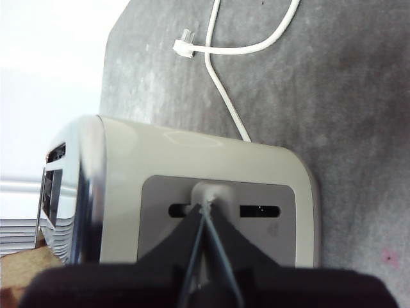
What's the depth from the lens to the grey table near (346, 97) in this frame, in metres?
0.230 m

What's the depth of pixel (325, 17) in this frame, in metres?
0.256 m

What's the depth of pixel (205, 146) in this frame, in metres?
0.184 m

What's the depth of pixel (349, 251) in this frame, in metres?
0.215 m

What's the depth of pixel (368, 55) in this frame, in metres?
0.219 m

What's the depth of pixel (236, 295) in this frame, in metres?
0.072 m

